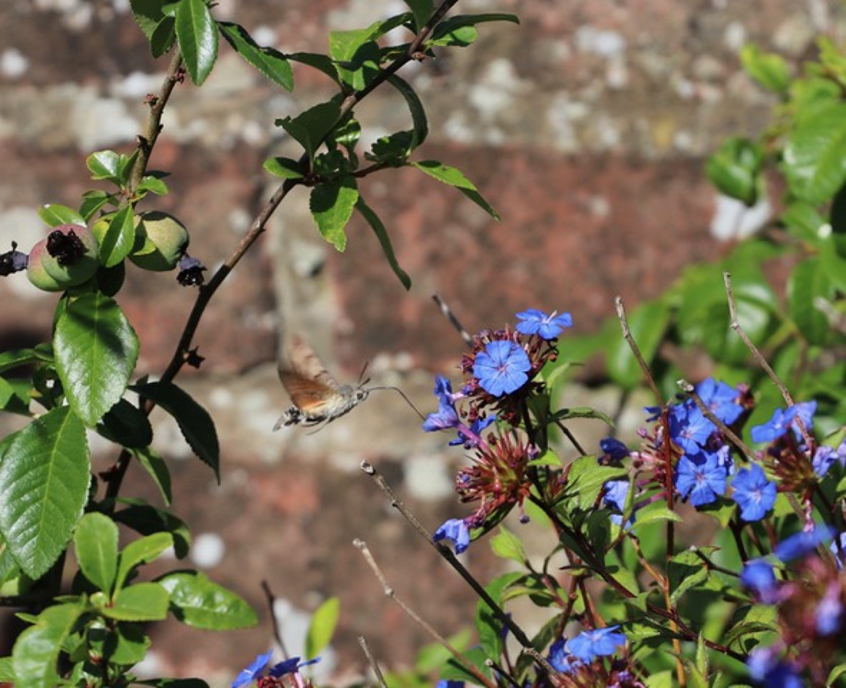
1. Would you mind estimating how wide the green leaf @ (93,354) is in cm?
3.0 cm
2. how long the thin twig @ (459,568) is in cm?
11.1 cm
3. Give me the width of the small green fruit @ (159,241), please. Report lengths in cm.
2.3 cm
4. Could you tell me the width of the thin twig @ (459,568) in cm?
0.3 cm
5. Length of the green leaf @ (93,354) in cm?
5.0 cm
